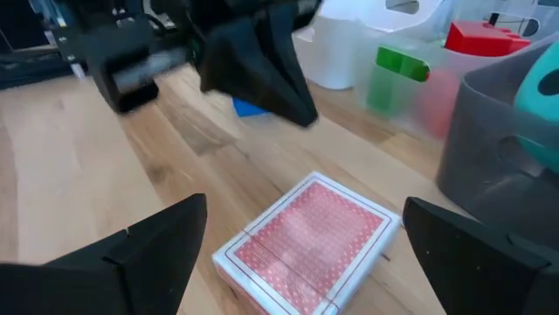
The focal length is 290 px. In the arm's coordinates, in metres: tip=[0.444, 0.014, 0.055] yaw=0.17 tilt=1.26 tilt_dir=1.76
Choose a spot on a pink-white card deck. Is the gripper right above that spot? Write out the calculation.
Pink-white card deck: at (306, 241)
Going straight down, the gripper lands at: (307, 278)
Gap right in the image ≈ 0.002 m
Gap up in the image ≈ 0.021 m
Image right, in the arm's axes = (cos(yaw), sin(yaw)) = (cos(0.17), sin(0.17)) = (0.986, 0.169)
Image up, in the arm's axes = (-sin(yaw), cos(yaw)) = (-0.169, 0.986)
Move = gap right × image right + gap up × image up = 0.002 × (0.986, 0.169) + 0.021 × (-0.169, 0.986) = (-0.002, 0.021) m
Goal = tip + move = (0.444, 0.014) + (-0.002, 0.021) = (0.442, 0.035) m
Distance to move = √((-0.002)² + 0.021²) = 0.021 m
Lined up (within 0.02 m)? 0.021 ≥ 0.02, so no
